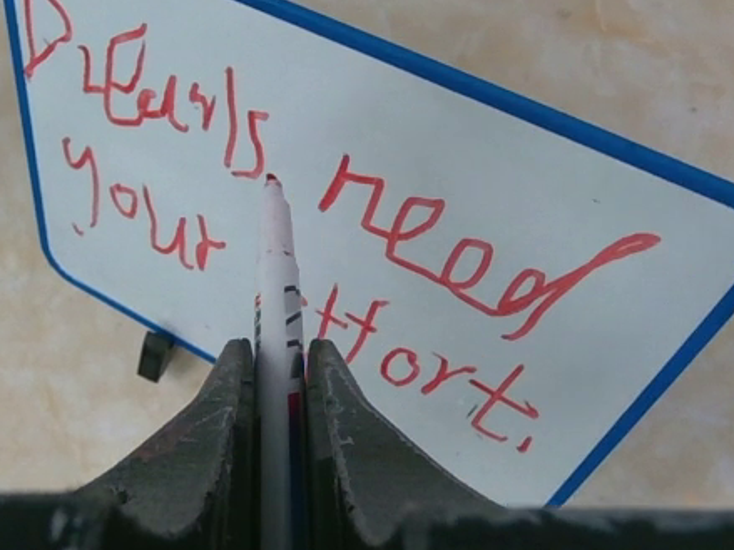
Question: how far away is the whiteboard at (x=385, y=101) from the camera in this shot
Tell me briefly.
Answer: Estimated at 24.2 cm.

Question: how far away is the marker at (x=276, y=276) from the camera in this shot
Tell me briefly.
Answer: Estimated at 15.7 cm.

Question: how far away is the point at (x=203, y=320) from the camera in this shot
Tell me briefly.
Answer: Estimated at 36.6 cm.

Question: how far away is the point at (x=545, y=144) from the camera in this shot
Tell me briefly.
Answer: Estimated at 22.8 cm.

